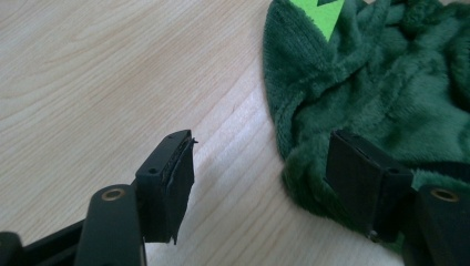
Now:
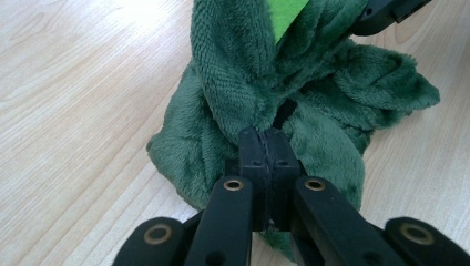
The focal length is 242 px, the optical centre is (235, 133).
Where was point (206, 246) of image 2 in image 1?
on the gripper
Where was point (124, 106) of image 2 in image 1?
[211, 62]
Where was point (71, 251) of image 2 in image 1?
hidden
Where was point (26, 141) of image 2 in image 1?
[102, 90]
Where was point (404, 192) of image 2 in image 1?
out of view
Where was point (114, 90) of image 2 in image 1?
[198, 41]
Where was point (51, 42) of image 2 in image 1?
out of view
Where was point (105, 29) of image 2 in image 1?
out of view
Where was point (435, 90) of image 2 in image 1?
out of view
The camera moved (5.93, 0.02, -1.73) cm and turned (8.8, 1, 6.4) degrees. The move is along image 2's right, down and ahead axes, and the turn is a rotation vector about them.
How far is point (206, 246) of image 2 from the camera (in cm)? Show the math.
Match in image 1: it moves with the camera, so can't triangulate
Depth by eye ≈ 5.0 cm
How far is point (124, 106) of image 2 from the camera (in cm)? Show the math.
Match in image 1: (211, 62)
Lens distortion: small
With the camera's turn undone = (211, 62) rotated by (-8.8, -1, -6.4) degrees = (202, 104)
Disparity in x = 202 - 124 = 78 px
Pixels from centre = 202 - 235 = -33 px
Depth = (focal length * move right - pixels from centre * move ahead) / disparity = (242 * 5.93 - (-33) * (-1.73)) / 78 = (1435.06 - 57.09) / 78 = 1377.97 / 78 = 17.7 cm
